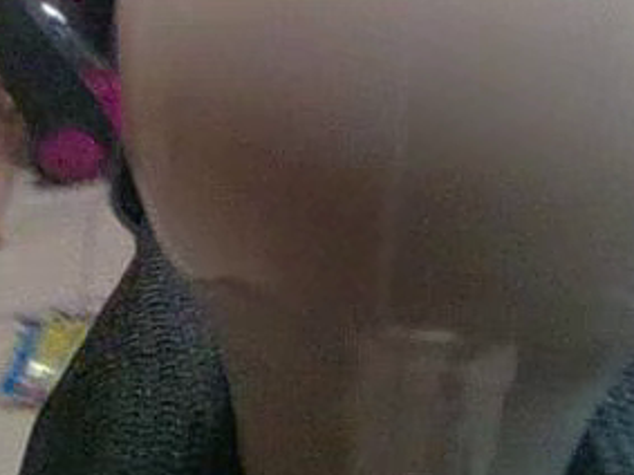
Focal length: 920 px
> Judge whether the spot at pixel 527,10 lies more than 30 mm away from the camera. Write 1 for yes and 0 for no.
1
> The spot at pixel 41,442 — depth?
63 mm
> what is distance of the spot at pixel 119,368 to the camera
63 mm
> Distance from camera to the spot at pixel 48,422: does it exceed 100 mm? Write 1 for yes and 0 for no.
0
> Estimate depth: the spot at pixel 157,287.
68 mm
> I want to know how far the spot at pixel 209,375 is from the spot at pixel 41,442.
13 mm
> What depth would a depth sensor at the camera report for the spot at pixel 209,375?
63 mm
